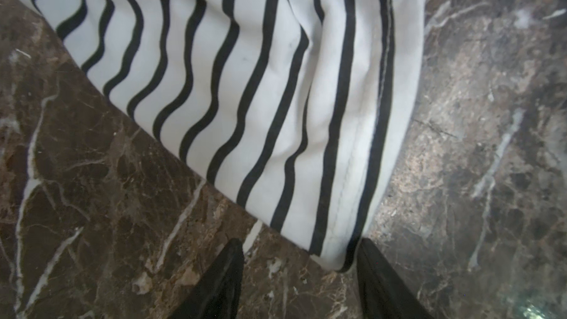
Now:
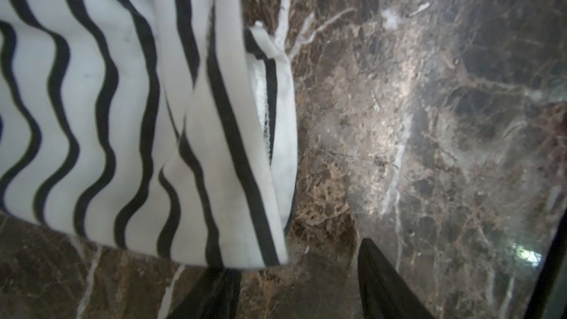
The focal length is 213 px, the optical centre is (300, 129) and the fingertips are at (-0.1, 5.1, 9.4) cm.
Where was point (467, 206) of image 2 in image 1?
[561, 208]
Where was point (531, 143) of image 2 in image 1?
out of view
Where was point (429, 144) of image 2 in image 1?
[534, 141]
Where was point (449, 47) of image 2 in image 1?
out of view
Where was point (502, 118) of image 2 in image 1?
out of view
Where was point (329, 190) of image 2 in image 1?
[428, 163]
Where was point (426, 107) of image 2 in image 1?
[540, 106]
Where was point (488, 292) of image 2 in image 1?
[564, 297]
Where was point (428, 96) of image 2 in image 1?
[544, 96]
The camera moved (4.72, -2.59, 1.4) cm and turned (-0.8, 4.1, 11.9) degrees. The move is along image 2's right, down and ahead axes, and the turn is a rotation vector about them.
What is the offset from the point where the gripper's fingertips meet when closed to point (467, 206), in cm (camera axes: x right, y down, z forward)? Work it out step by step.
In image 1: (561, 208)
Lens distortion: small
With the camera's turn undone = (561, 208) rotated by (0.8, -4.1, -11.9) degrees = (534, 149)
Shift in x = 534 - 467 = 67 px
Pixels from centre = 534 - 300 = 234 px
Depth = (focal length · move right - pixels from centre · move ahead) / shift = (213 · 4.72 - 234 · 1.4) / 67 = (1005.36 - 327.6) / 67 = 677.76 / 67 = 10.1 cm
Right of the camera ≈ 7.9 cm
Down from the camera ≈ 3.4 cm
From the fingertips = (right, down, depth) - fingertips = (7.9, 3.4, 10.1) - (-0.1, 5.1, 9.4) = (8.0, -1.7, 0.7) cm
Between the fingers? no
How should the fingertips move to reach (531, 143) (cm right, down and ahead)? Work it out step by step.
In image 1: out of view, so can't triangulate
Depth ≈ 9.8 cm
Right of the camera = (x - centre x) · depth / focal length = (531 - 300) · 9.8 / 213 = 10.6 cm
Down from the camera = (y - centre y) · depth / focal length = (143 - 129) · 9.8 / 213 = 0.6 cm
From the fingertips = (right, down, depth) - fingertips = (10.6, 0.6, 9.8) - (-0.1, 5.1, 9.4) = (10.7, -4.5, 0.4) cm
Between the fingers? no
